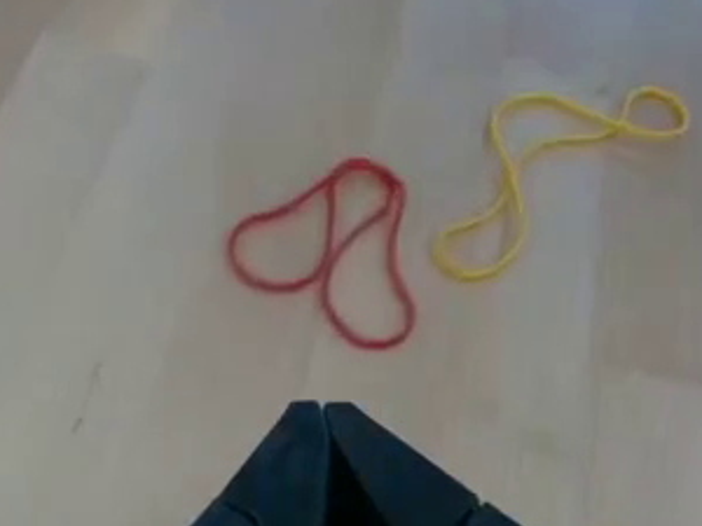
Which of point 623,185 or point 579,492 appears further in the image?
point 623,185

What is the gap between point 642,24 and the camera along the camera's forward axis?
14.64 inches

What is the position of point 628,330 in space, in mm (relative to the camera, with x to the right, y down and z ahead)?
(97, 25, 287)

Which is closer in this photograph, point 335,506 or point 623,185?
point 335,506

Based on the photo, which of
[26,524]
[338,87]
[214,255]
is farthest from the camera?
[338,87]

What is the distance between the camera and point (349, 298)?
269 millimetres

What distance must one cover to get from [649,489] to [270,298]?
13.8 cm

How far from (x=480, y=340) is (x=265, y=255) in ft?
0.264

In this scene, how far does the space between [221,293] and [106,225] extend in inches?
1.92

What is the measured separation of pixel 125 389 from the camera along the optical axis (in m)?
0.235

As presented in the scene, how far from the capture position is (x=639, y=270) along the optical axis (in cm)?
30.2

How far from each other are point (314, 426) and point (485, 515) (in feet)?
0.093

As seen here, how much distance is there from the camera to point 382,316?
0.269 metres

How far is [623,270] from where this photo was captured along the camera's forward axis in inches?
11.83

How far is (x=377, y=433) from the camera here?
0.308 feet

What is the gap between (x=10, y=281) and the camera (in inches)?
9.60

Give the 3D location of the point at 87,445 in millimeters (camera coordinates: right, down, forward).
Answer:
(-82, 57, 223)

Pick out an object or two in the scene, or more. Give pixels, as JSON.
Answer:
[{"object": "red band", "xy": [326, 248]}]
